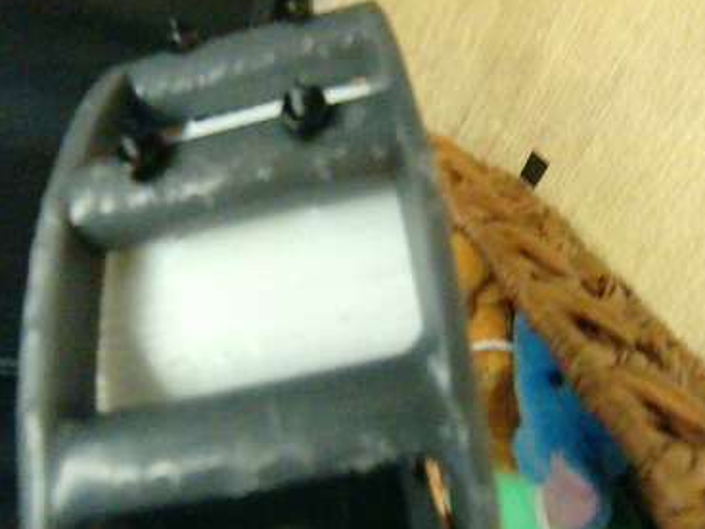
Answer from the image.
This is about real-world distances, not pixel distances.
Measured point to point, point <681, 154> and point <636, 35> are 1.9 in apart.
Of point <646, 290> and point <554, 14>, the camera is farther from point <554, 14>.
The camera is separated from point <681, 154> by 7.3 in.
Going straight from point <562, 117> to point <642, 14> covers 1.8 in.
